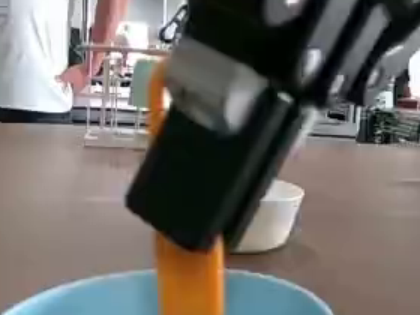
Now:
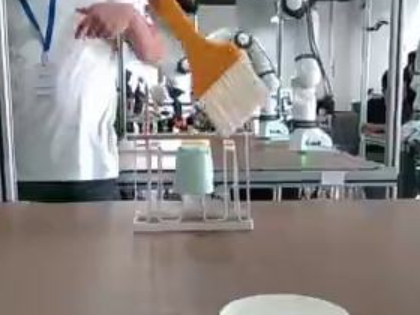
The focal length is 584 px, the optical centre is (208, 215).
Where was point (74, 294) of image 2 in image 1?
[11, 182]
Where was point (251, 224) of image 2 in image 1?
hidden
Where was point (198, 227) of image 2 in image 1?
hidden
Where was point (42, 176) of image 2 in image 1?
out of view
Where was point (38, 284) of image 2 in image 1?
out of view
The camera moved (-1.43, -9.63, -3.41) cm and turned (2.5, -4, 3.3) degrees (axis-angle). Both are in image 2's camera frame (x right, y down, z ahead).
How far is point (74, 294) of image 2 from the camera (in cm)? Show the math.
Same point in image 1: (11, 182)
Lens distortion: small
Without the rotation = (11, 182) rotated by (-2.5, 4, -3.3) degrees = (55, 218)
Shift in y = 218 - 294 = -76 px
Pixels from centre = 218 - 215 = 3 px
Depth = (focal length * move down - pixels from centre * move ahead) / shift = (584 * (-9.63) - 3 * (-3.41)) / (-76) = (-5623.92 - (-10.23)) / (-76) = -5613.69 / (-76) = 73.9 cm
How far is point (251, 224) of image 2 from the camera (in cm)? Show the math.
Same point in image 1: hidden, so can't triangulate
Estimated depth: about 109.5 cm
